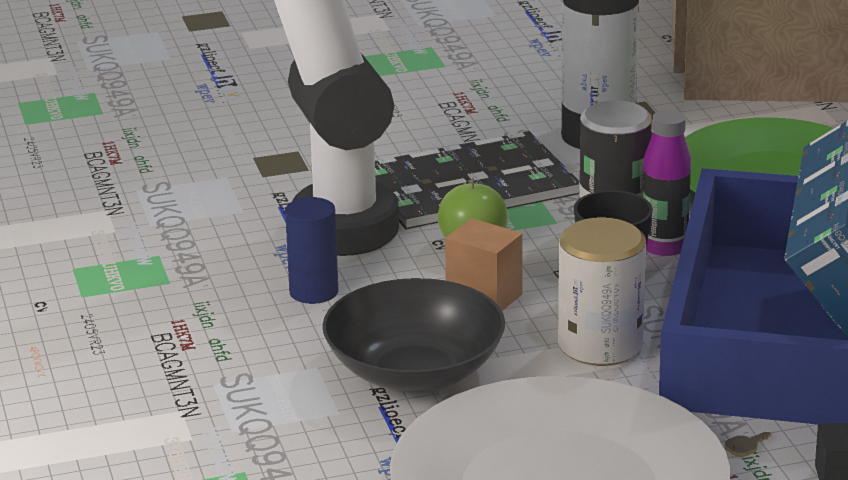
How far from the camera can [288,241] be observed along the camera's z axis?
2164 millimetres

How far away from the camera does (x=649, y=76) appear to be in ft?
8.509

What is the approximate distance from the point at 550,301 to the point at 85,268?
43.7 cm

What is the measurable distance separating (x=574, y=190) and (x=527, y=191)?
4.9 cm

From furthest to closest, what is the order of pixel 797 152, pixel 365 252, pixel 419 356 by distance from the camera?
pixel 797 152, pixel 365 252, pixel 419 356

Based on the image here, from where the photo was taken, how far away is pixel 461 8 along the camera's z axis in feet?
9.067

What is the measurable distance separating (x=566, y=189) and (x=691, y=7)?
27.3 cm

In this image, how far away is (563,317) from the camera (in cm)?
207.6

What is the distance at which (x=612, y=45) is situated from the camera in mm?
2383

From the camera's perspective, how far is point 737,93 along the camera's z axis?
2533mm

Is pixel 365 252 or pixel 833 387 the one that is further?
pixel 365 252

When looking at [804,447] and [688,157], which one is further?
[688,157]

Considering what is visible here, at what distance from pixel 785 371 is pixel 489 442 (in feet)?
0.820

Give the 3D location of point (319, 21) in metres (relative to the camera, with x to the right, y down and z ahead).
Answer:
(-0.093, -0.195, 2.154)

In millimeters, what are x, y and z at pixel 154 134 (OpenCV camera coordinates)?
(-279, -109, 2491)

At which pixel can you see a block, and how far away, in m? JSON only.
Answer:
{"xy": [486, 260], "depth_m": 2.137}

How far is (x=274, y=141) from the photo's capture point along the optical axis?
247.2cm

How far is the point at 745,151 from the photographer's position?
242.2 cm

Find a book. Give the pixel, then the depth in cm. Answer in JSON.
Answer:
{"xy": [482, 160], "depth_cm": 240.0}
